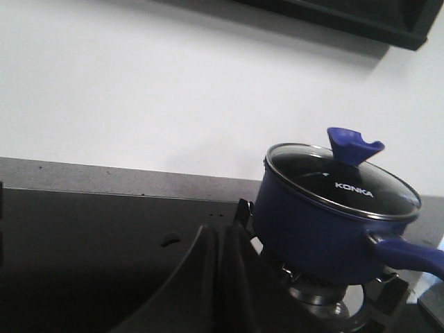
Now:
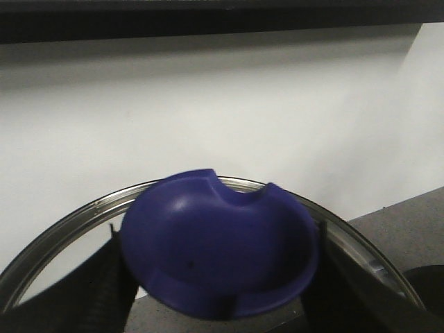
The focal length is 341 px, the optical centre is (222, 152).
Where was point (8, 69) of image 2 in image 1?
out of view
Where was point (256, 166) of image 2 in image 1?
[249, 109]
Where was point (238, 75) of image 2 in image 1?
[249, 42]
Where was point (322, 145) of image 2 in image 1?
[299, 113]
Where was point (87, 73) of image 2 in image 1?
[167, 12]
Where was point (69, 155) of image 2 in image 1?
[144, 55]
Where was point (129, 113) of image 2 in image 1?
[182, 42]
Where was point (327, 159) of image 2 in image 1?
[301, 126]
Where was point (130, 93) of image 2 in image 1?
[186, 30]
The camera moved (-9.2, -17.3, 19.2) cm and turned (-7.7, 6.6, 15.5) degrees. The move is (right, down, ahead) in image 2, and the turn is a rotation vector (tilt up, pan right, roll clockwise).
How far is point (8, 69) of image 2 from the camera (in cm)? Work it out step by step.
Match in image 1: out of view, so can't triangulate
Depth ~ 24.3 cm
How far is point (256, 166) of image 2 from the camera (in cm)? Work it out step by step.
Match in image 1: (249, 109)
Lens distortion: small
Without the rotation = (249, 109) rotated by (7.7, -6.6, -15.5) degrees = (191, 61)
Disparity in y = 61 - 166 = -105 px
Pixels from centre = 61 - 152 = -91 px
Depth = (focal length * move down - pixels from centre * move ahead) / disparity = (341 * (-17.3) - (-91) * 19.2) / (-105) = (-5899.3 - (-1747.2)) / (-105) = -4152.1 / (-105) = 39.5 cm
